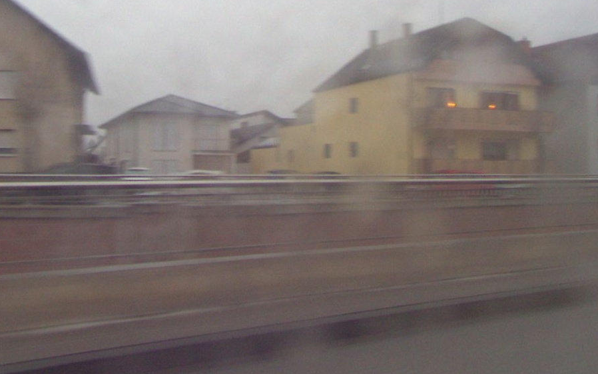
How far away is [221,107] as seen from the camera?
5644 cm

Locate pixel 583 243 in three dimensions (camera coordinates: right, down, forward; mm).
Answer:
(3527, 655, 8921)

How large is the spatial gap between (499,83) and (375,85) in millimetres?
7209

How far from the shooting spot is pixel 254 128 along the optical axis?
67.8 m

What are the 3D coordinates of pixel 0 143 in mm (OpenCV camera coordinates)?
(-14105, -1935, 29387)

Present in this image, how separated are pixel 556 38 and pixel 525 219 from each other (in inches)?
1837

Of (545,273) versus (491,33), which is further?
(491,33)

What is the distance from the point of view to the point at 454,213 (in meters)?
7.78

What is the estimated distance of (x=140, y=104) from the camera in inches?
2019

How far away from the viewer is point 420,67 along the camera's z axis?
126ft

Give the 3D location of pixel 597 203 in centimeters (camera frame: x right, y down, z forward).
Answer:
(396, 19, 956)

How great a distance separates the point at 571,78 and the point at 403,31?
36.2 feet

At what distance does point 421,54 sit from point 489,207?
31.6 metres

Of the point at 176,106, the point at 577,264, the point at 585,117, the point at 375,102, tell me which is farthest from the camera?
the point at 176,106

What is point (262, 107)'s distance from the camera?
231 ft

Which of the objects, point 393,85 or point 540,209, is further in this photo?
point 393,85

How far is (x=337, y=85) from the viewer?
150 feet

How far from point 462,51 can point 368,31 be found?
7.73 m

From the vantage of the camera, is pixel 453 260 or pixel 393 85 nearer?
pixel 453 260

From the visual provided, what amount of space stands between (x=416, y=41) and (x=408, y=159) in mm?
8138

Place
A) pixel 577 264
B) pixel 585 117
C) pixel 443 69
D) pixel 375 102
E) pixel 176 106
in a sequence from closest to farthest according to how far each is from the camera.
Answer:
pixel 577 264, pixel 443 69, pixel 375 102, pixel 585 117, pixel 176 106

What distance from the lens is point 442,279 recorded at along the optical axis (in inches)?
279

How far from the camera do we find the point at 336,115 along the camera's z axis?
4616cm
